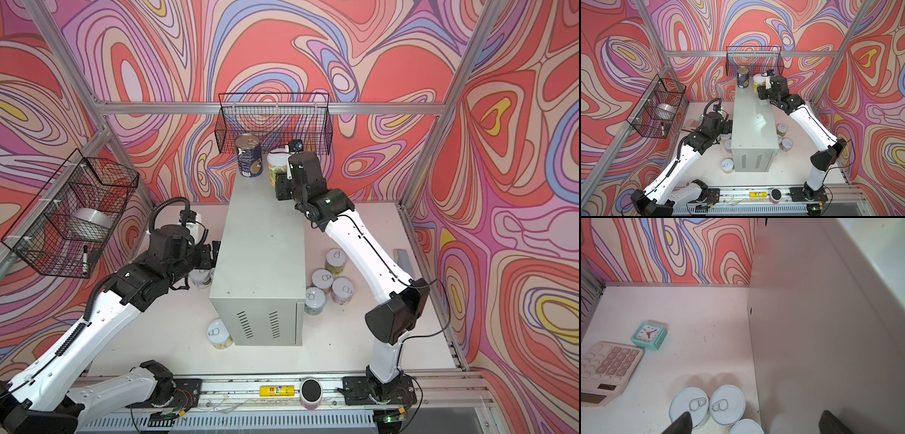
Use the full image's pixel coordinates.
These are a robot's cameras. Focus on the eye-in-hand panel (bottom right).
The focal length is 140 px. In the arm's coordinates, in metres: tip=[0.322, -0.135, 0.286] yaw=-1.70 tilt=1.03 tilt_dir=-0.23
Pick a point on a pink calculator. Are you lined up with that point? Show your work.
Pink calculator: pixel (599, 369)
Going straight down, the gripper lands at: (735, 429)
Gap right in the picture ~ -0.316 m
Gap up in the picture ~ 0.114 m
Picture right, in the arm's axes = (cos(yaw), sin(yaw)) = (cos(-1.70), sin(-1.70)) = (-0.129, -0.992)
Picture up, in the arm's axes = (-sin(yaw), cos(yaw)) = (0.992, -0.129)
Move = gap right * picture right + gap up * picture up = -0.316 * (-0.129, -0.992) + 0.114 * (0.992, -0.129) = (0.154, 0.299) m
Target = tip + move = (0.322, -0.135) + (0.154, 0.299) = (0.476, 0.164) m
Distance to move = sqrt(0.154**2 + 0.299**2) = 0.336 m
Lined up (within 0.02 m)? 0.336 >= 0.02, so no
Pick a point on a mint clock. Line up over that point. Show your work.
Mint clock: pixel (648, 335)
Going straight down, the gripper lands at: (735, 429)
Gap right in the picture ~ -0.243 m
Gap up in the picture ~ 0.205 m
Picture right, in the arm's axes = (cos(yaw), sin(yaw)) = (cos(-1.70), sin(-1.70)) = (-0.129, -0.992)
Picture up, in the arm's axes = (-sin(yaw), cos(yaw)) = (0.992, -0.129)
Move = gap right * picture right + gap up * picture up = -0.243 * (-0.129, -0.992) + 0.205 * (0.992, -0.129) = (0.235, 0.215) m
Target = tip + move = (0.322, -0.135) + (0.235, 0.215) = (0.557, 0.080) m
Distance to move = sqrt(0.235**2 + 0.215**2) = 0.319 m
Lined up to begin with (within 0.02 m)? 0.319 >= 0.02, so no
